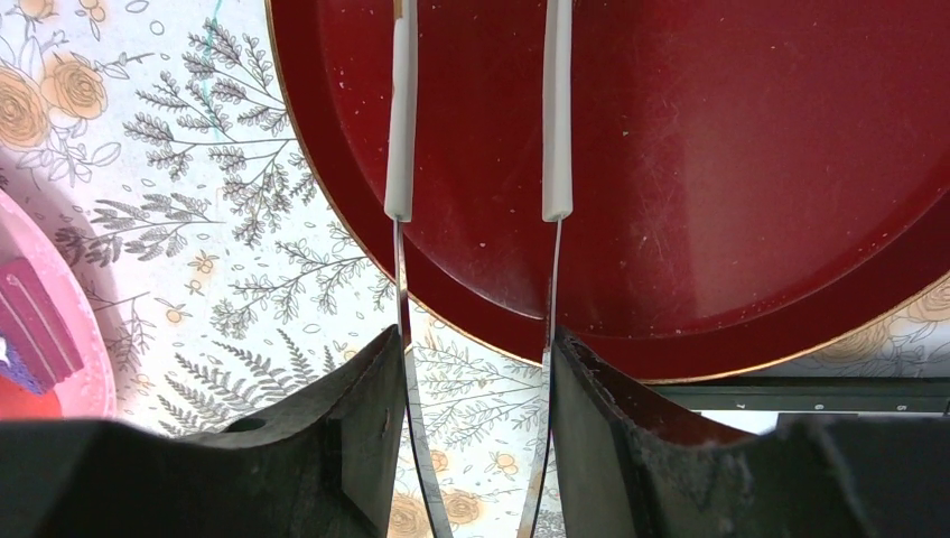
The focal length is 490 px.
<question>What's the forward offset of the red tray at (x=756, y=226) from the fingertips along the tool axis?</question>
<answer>7.3 cm</answer>
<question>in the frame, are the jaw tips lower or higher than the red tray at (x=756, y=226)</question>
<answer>lower</answer>
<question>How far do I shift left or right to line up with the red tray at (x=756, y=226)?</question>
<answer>right by 12.5 cm</answer>
